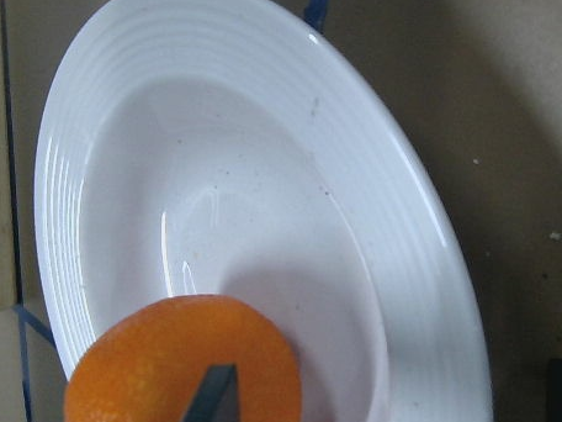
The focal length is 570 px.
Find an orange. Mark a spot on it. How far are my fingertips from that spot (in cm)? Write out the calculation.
Where the fingertips would meet: at (389, 380), depth ≈ 16.0 cm
Orange: at (132, 386), depth ≈ 16.6 cm
Ahead = object depth − fingertip depth = 16.6 − 16.0 = 0.6 cm
Right of the fingertips ≈ -7.4 cm
Down from the fingertips ≈ 0.4 cm
Distance = √(ahead² + right² + down²) = √(0.6² + (-7.4)² + 0.4²) = 7.4 cm
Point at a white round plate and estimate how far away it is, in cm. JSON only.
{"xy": [219, 156], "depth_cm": 21.0}
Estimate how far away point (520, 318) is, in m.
0.155
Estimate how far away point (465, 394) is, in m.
0.131
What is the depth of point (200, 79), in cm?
18.1
